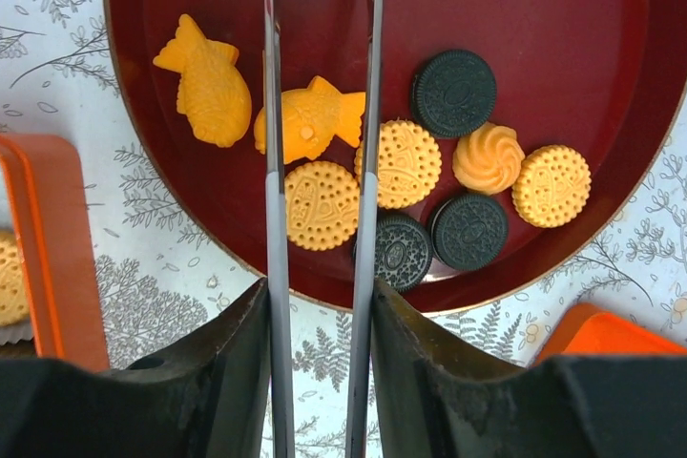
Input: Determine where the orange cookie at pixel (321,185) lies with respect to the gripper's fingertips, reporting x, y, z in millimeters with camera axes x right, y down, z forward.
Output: (-1, -44, 71)
